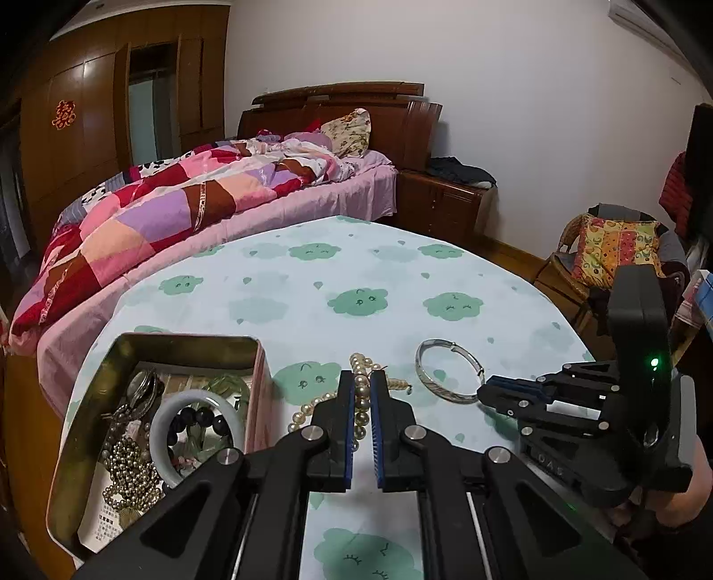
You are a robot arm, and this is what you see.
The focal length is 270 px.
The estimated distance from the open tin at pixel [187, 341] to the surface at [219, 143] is 2.38 m.
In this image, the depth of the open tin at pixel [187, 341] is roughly 0.19 m.
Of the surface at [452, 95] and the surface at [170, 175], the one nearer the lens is the surface at [170, 175].
